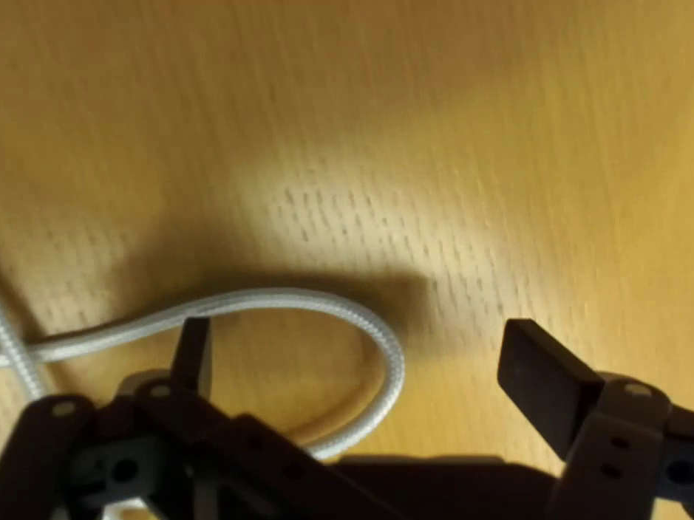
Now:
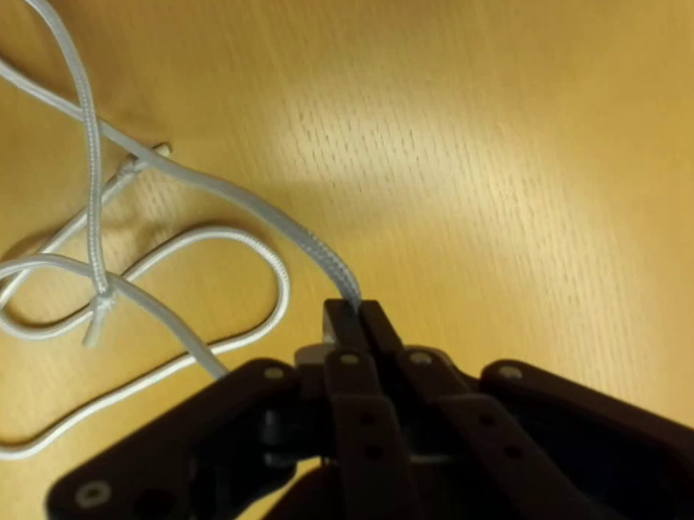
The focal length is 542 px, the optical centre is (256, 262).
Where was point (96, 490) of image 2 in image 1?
on the gripper
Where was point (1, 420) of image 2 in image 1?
out of view
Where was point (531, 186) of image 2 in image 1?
hidden
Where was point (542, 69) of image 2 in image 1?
[652, 295]
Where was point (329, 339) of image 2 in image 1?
on the gripper
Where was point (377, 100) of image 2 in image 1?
[420, 339]
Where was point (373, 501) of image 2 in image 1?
on the gripper
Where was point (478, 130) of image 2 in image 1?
hidden
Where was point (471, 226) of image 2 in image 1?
hidden
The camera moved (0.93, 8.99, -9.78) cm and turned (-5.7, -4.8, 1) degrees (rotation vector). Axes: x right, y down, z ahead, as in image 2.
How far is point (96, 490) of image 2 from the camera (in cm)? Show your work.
In image 1: it moves with the camera, so can't triangulate
Depth by eye ≈ 8.6 cm
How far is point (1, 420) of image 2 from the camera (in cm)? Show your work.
In image 1: out of view, so can't triangulate
Depth by eye ≈ 31.8 cm
